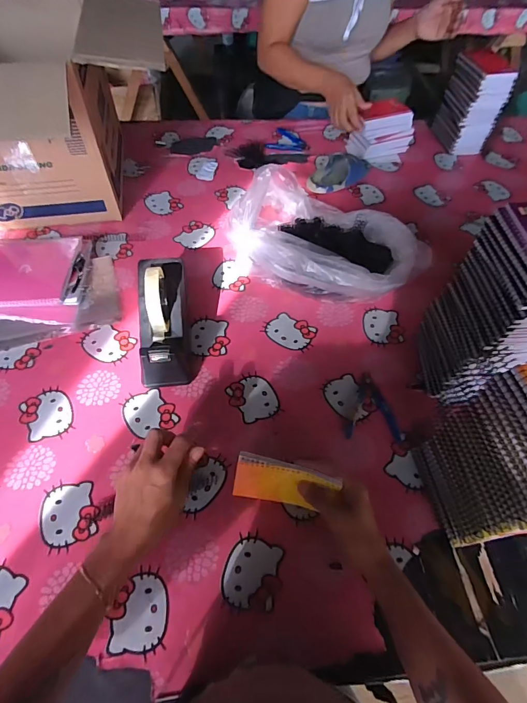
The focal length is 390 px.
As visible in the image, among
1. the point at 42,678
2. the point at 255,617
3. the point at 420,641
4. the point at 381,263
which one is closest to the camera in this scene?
the point at 42,678

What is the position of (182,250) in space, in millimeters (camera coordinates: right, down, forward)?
(-172, -215, 821)

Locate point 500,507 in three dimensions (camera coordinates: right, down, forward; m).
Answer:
(0.248, 0.163, 0.404)

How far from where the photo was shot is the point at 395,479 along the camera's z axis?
22.55 inches

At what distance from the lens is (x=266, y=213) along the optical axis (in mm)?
893

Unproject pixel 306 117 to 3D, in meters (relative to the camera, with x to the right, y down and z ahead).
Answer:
(0.125, -0.686, 1.132)

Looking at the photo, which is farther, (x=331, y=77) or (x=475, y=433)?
(x=331, y=77)

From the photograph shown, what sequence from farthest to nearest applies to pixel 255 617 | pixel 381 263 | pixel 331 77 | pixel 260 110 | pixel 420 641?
pixel 260 110 → pixel 331 77 → pixel 381 263 → pixel 255 617 → pixel 420 641

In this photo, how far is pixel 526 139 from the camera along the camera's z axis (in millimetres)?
1107

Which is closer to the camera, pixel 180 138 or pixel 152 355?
pixel 152 355

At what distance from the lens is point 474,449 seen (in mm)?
435

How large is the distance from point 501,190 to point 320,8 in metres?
0.635

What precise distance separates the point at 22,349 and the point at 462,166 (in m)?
1.135

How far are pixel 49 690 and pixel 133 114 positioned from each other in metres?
2.432

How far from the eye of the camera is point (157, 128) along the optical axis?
106.3 cm

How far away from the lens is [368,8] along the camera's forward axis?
3.168ft

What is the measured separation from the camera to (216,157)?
1011 millimetres

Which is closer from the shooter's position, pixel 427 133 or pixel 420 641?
pixel 420 641

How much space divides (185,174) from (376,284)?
59.8cm

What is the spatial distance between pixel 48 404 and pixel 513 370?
2.068 ft

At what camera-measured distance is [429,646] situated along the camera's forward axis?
0.388 m

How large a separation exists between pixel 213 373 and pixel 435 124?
102.8cm

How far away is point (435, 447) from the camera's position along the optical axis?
20.61 inches
